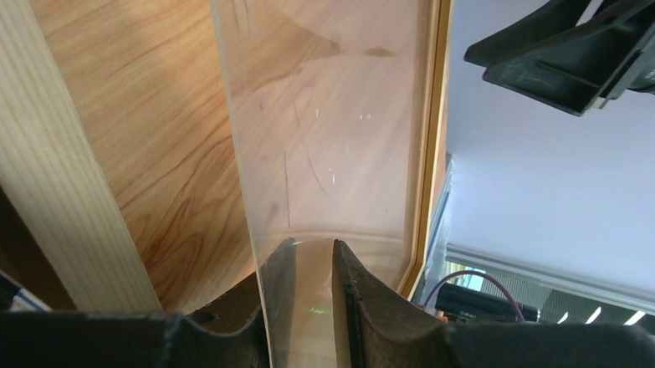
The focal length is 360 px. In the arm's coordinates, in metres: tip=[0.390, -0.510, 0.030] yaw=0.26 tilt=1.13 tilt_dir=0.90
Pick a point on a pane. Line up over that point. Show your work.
Pane: at (324, 58)
Spot straight below the gripper: (271, 235)
Error right in the image ≈ 0.039 m
Error up in the image ≈ 0.074 m
Image right, in the arm's axes = (cos(yaw), sin(yaw)) = (cos(0.26), sin(0.26)) = (0.966, 0.257)
Image up, in the arm's axes = (-sin(yaw), cos(yaw)) = (-0.257, 0.966)
Move = error right · image right + error up · image up = 0.039 · (0.966, 0.257) + 0.074 · (-0.257, 0.966) = (0.019, 0.082) m
Target = tip + move = (0.390, -0.510) + (0.019, 0.082) = (0.409, -0.428) m
Length of the move = √(0.019² + 0.082²) = 0.084 m
Already lined up (within 0.02 m)? 0.084 ≥ 0.02, so no
